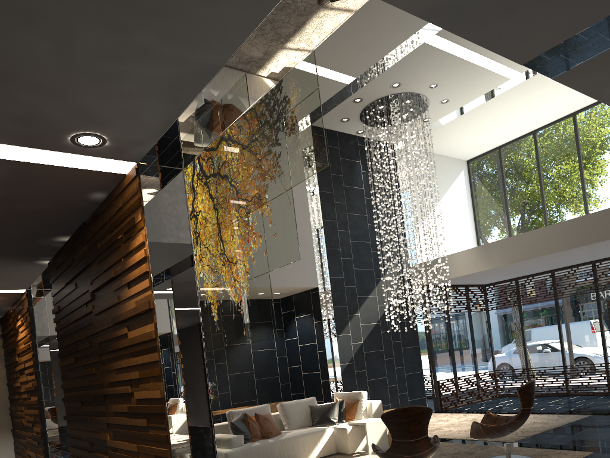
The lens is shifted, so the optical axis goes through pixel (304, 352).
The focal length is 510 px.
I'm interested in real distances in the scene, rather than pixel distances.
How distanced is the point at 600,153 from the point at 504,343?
4.47 meters

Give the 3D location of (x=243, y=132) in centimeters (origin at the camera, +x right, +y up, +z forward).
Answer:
(-54, 192, 450)

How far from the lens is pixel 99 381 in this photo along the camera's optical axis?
14.1ft

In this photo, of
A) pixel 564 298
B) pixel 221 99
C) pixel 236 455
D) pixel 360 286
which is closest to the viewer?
pixel 221 99

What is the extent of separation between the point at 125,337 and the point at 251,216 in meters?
1.59

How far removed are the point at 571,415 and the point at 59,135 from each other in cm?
848

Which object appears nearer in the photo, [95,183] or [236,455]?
[95,183]

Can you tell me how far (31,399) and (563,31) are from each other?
23.3 ft

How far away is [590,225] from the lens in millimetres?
8494

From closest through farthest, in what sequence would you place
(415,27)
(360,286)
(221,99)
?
(221,99), (415,27), (360,286)

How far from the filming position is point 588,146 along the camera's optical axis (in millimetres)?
10580

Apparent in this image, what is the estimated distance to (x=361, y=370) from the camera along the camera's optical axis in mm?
10105

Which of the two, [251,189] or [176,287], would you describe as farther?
[251,189]

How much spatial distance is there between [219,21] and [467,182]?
39.2 ft

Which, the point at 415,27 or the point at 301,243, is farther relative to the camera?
the point at 301,243

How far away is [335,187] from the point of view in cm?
1011

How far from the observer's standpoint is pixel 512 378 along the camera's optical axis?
12.3 meters

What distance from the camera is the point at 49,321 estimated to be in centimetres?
684

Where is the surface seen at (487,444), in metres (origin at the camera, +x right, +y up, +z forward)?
(2.52, -1.27, 7.09)

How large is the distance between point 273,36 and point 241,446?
5331mm

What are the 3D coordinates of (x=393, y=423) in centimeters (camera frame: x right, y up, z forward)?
(80, -64, 466)

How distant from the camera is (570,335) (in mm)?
11179

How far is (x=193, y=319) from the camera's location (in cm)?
337
